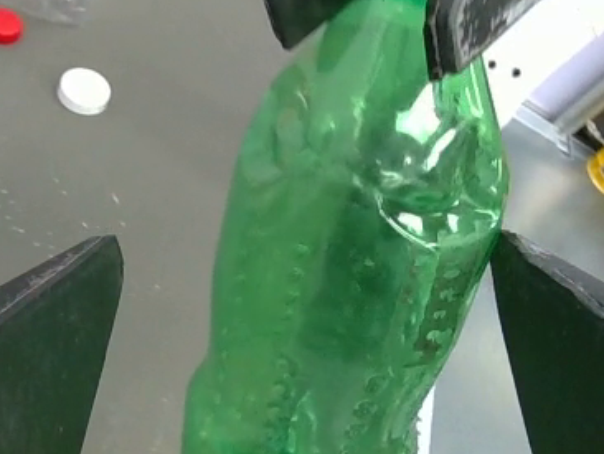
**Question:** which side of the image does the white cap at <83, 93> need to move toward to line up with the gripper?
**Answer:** right

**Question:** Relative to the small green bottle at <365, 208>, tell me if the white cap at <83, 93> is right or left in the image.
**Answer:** left

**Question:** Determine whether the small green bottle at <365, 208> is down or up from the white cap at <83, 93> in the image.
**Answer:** down

